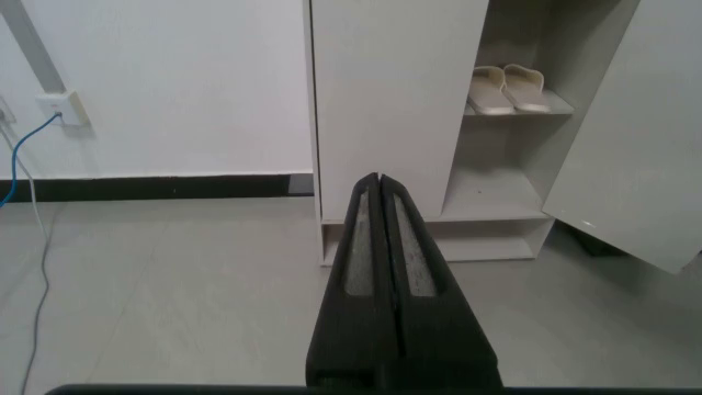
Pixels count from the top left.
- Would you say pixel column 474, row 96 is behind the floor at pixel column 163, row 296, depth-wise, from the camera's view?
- No.
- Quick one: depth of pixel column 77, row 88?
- About 82.5 cm.
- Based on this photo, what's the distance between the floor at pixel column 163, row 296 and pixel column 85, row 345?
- ~16.6 cm
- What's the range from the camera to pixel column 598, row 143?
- Close to 64.3 cm.
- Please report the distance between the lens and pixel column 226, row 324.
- 76.7 cm from the camera.
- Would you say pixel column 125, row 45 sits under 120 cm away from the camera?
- Yes.
